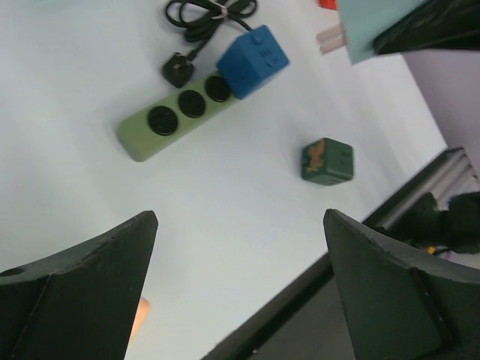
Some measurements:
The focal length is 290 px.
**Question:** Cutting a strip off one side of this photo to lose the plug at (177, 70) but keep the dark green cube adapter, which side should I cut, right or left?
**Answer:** Left

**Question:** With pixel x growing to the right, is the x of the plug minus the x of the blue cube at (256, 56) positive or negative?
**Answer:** Negative

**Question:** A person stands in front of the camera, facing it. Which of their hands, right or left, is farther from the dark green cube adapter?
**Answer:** Right

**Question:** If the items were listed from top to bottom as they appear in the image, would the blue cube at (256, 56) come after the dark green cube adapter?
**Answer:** No

